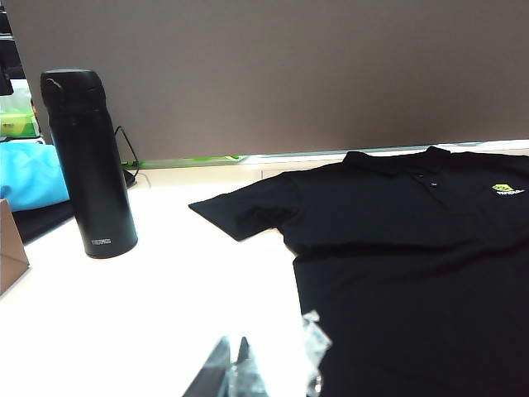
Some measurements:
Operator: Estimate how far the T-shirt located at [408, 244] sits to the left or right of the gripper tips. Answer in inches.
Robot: right 6.5 in
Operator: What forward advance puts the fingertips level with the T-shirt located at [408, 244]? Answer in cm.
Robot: 29.1 cm
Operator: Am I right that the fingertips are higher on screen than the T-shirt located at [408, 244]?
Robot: no
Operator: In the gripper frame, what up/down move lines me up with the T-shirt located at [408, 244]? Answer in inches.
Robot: down 6.9 in
